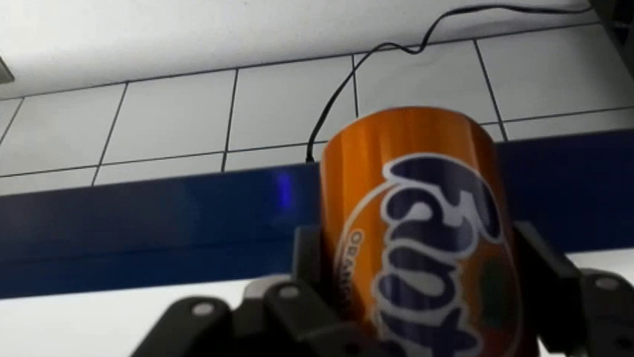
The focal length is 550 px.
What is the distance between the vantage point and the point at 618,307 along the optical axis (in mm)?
108

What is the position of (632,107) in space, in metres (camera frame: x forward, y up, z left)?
(0.766, 0.098, -0.439)

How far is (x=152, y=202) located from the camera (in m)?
0.306

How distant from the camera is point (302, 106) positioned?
87.0 centimetres

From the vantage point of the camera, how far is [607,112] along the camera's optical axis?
2.523ft

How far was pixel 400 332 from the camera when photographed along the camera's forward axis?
0.407 ft

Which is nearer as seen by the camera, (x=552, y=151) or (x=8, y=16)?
(x=552, y=151)

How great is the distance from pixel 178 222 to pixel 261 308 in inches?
7.19

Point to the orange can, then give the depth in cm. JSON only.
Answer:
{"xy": [423, 231], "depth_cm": 13.5}

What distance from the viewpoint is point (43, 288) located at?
0.276 metres

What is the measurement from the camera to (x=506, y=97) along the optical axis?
0.817m

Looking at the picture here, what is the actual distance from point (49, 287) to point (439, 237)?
22.3 centimetres

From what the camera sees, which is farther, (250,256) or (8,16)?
(8,16)

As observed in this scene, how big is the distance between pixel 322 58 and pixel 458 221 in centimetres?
83.7

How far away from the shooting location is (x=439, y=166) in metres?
0.146

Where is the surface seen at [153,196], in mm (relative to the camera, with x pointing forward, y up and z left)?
(310, -10, 93)

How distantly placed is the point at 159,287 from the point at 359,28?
2.357 ft

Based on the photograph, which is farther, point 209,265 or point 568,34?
point 568,34
